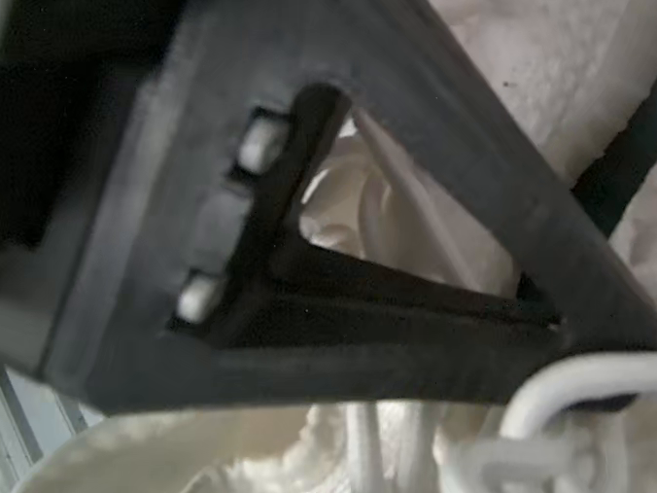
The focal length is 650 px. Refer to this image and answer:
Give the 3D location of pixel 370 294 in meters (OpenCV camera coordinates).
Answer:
(0.007, 0.006, 0.099)

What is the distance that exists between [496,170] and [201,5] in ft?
0.12

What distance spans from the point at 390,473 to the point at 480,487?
28 millimetres

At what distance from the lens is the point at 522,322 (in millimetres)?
97

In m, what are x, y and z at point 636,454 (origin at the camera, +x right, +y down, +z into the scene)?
(0.047, 0.030, 0.096)

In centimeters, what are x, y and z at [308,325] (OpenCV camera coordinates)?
(-0.2, 1.0, 9.1)

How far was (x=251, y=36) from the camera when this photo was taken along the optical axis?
72mm

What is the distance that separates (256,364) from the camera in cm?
8.7

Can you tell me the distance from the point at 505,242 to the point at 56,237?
0.176ft

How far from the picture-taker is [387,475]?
0.11m

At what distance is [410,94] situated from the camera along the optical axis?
7.5cm

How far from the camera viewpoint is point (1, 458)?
0.34m

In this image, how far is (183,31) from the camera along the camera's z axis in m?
0.07

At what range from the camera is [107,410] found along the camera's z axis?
0.09m

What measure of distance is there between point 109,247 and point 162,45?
0.88 inches

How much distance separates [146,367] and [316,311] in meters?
0.02

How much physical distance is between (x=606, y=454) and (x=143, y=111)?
0.252 ft

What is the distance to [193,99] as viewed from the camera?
0.243ft
